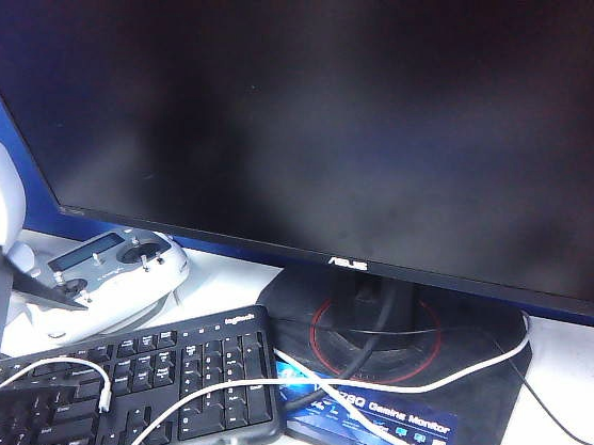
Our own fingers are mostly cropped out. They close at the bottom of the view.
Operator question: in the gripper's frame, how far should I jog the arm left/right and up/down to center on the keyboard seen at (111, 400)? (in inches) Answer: 5.6 left, 9.9 down
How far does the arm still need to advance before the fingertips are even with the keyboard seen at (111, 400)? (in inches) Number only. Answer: 9.2
